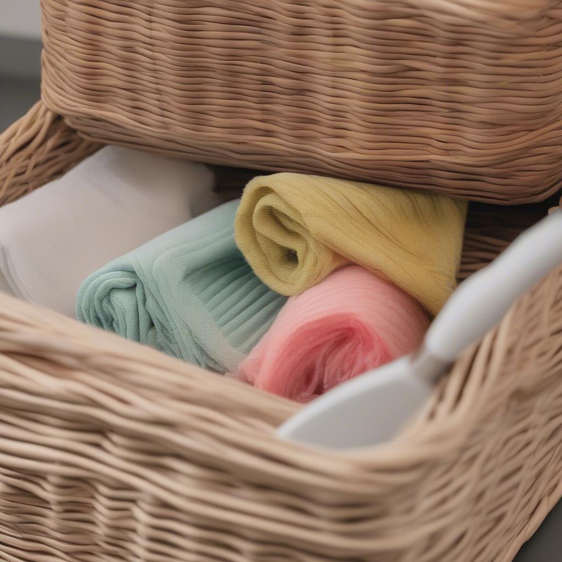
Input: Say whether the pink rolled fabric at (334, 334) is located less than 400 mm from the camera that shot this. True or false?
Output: False
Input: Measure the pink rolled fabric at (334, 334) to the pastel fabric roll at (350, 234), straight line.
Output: 67 mm
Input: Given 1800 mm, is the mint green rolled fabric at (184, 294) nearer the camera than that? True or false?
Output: True
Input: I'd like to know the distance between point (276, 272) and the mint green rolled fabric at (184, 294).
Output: 64 mm
